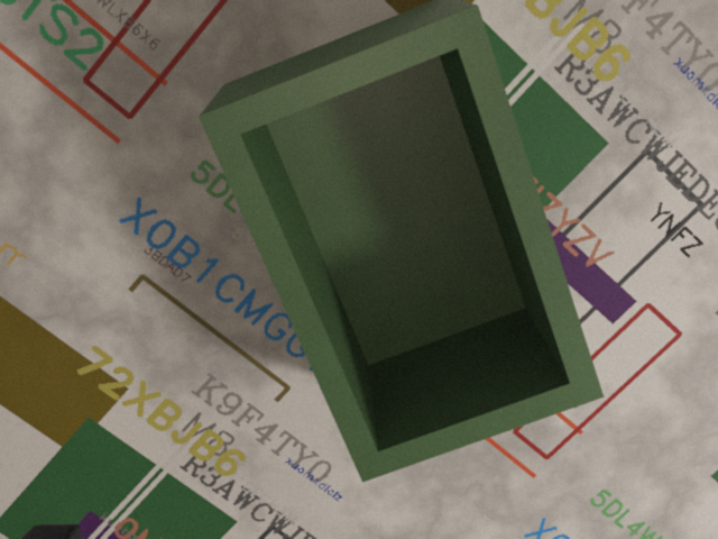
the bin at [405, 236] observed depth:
10.3 inches
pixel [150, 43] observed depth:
9.6 inches
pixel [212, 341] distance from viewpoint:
10.8 inches
